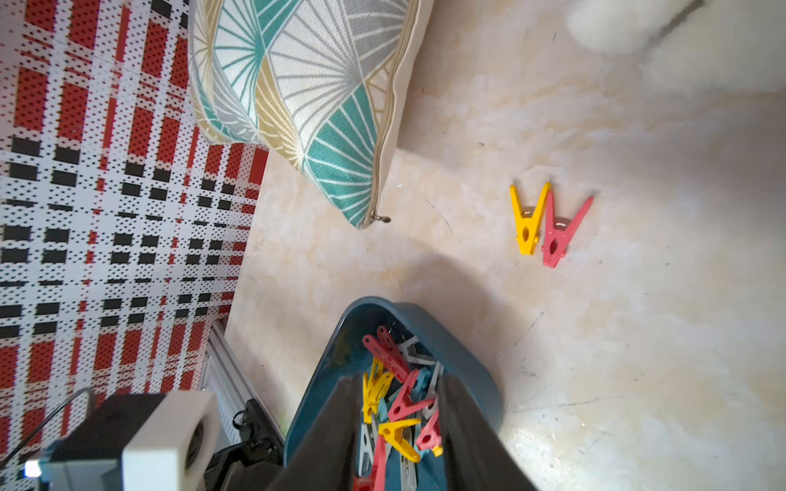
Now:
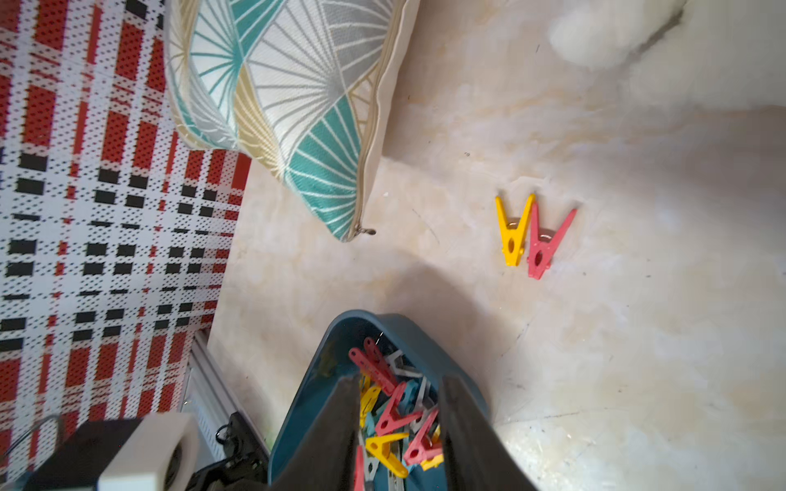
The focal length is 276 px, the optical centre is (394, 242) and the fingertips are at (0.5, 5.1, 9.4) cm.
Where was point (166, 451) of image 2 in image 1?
[188, 427]
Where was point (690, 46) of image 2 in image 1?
[713, 27]
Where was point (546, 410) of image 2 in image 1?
[560, 398]
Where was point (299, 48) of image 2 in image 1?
[319, 38]
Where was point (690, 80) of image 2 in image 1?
[714, 62]
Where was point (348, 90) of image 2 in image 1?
[365, 79]
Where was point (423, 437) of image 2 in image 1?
[435, 423]
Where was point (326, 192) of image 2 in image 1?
[343, 179]
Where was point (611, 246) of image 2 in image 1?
[628, 234]
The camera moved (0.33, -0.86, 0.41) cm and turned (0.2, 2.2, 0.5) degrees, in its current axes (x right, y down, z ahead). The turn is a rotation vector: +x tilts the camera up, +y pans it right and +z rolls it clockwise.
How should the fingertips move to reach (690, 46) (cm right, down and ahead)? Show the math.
Match in image 1: (713, 27)
Lens distortion: small, but non-square pixels can throw off triangulation
Depth: about 15.0 cm
Right of the camera: about 16.2 cm
Down from the camera: about -10.0 cm
Offset = (right, down, depth) - fingertips = (16.2, -10.0, 15.0) - (0.5, 5.1, 9.4) = (15.7, -15.1, 5.6) cm
Between the fingers? no
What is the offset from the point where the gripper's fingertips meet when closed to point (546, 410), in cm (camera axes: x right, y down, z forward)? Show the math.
Match in image 1: (560, 398)
Lens distortion: small, but non-square pixels can throw off triangulation
Depth: about 20.8 cm
Right of the camera: about 11.5 cm
Down from the camera: about 11.9 cm
Offset = (right, down, depth) - fingertips = (11.5, 11.9, 20.8) - (0.5, 5.1, 9.4) = (11.0, 6.8, 11.4) cm
Between the fingers? no
